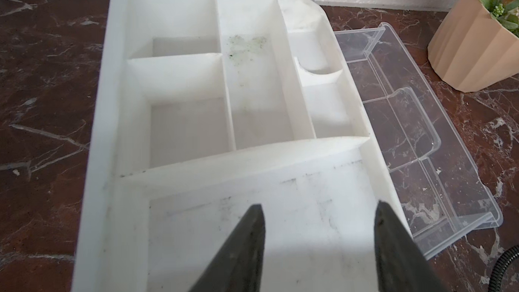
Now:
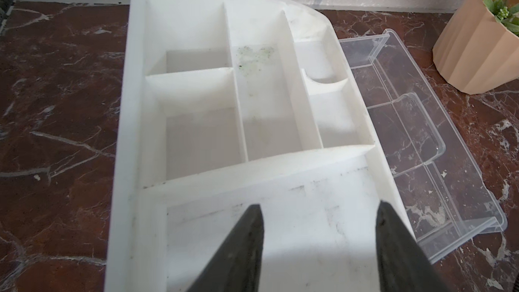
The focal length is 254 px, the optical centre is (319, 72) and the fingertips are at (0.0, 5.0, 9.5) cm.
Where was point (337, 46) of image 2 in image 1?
[331, 37]
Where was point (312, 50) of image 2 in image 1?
[306, 41]
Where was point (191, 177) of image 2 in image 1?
[174, 166]
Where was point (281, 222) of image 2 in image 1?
[272, 216]
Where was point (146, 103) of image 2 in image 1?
[126, 87]
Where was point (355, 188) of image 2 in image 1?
[349, 182]
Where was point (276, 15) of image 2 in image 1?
[269, 3]
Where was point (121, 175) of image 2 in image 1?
[96, 163]
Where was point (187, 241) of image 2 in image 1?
[172, 235]
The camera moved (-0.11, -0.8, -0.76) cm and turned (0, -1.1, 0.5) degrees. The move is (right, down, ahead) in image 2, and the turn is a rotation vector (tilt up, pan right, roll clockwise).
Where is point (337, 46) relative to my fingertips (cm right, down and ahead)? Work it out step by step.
Same point in image 1: (331, 37)
Lens distortion: small
With the camera's turn undone = (331, 37) rotated by (0, 1.1, -0.5) degrees = (336, 37)
Disparity in y = 37 - 46 = -9 px, too small to triangulate
Estimated depth: about 25.9 cm
Right of the camera: about 1.8 cm
Down from the camera: about -2.4 cm
From the fingertips = (right, down, depth) - fingertips = (1.8, -2.4, 25.9) - (0.0, 5.0, 9.5) = (1.8, -7.4, 16.4) cm
Between the fingers? no
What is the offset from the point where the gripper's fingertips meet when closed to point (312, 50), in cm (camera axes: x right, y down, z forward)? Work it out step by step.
Same point in image 1: (306, 41)
Lens distortion: small
With the camera's turn undone = (306, 41) rotated by (0, 1.1, -0.5) degrees = (311, 41)
Disparity in y = 41 - 50 = -9 px, too small to triangulate
Estimated depth: about 26.7 cm
Right of the camera: about -0.7 cm
Down from the camera: about -2.1 cm
From the fingertips = (right, down, depth) - fingertips = (-0.7, -2.1, 26.7) - (0.0, 5.0, 9.5) = (-0.7, -7.1, 17.2) cm
Between the fingers? no
